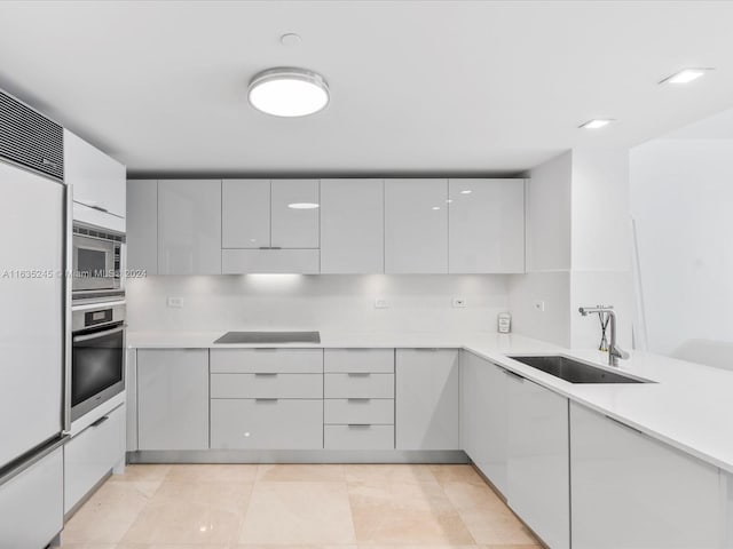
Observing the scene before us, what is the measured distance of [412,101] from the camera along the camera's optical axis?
6.78ft

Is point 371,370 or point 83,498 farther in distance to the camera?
point 371,370

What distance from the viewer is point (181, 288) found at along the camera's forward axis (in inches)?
145

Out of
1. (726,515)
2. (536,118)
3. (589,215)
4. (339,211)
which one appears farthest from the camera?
(339,211)

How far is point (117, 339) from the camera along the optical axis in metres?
2.69

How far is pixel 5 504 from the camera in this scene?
1699 mm

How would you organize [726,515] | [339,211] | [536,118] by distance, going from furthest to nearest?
1. [339,211]
2. [536,118]
3. [726,515]

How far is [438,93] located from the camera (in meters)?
1.97

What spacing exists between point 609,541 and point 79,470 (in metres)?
2.56

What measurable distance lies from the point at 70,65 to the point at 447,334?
10.1ft

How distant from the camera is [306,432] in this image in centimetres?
308

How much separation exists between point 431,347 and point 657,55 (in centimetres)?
210

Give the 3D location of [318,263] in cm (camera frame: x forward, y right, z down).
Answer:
(339, -38, -9)

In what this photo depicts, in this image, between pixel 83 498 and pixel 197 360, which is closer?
pixel 83 498

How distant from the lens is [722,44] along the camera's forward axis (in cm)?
153

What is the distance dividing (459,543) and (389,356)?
4.13 feet

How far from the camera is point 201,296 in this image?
3.69 m

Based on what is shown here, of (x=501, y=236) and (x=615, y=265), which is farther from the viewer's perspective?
(x=501, y=236)

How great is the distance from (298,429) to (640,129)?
2906mm

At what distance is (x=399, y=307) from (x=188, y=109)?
2298 mm

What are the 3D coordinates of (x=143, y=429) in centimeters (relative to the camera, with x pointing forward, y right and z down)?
(304, -158, 110)

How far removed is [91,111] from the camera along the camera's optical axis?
2180mm

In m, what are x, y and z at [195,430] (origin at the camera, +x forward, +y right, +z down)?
(3.04, -1.22, 1.11)
